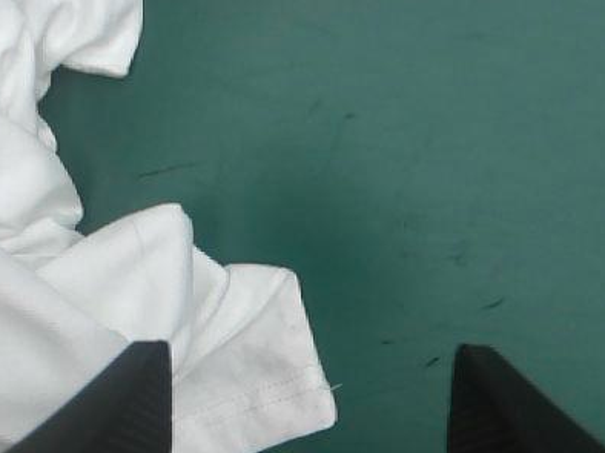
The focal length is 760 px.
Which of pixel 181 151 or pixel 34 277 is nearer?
pixel 34 277

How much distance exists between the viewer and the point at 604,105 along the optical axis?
290 millimetres

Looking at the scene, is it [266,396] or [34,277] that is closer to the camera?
[34,277]

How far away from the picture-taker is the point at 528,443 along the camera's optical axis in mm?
90

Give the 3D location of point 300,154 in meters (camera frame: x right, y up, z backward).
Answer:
(-0.001, 0.028, -0.287)

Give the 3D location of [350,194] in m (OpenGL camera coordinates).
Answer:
(0.018, 0.012, -0.288)

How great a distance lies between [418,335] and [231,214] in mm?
85

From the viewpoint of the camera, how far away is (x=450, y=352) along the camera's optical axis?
0.951 ft

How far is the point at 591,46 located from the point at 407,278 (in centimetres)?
11.3

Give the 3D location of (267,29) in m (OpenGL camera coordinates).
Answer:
(-0.013, 0.075, -0.287)

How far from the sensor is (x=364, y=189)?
28.8 cm

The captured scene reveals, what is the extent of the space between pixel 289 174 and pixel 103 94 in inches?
3.00

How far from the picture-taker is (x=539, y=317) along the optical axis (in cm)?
29.0

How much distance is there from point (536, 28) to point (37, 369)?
214 mm

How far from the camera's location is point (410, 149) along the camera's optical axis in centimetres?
28.8

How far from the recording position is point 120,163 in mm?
285

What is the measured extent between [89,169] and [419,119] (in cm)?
12.6

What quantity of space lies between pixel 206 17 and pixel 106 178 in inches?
2.83

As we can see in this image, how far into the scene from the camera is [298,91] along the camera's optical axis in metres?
0.29

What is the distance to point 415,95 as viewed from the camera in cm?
28.8
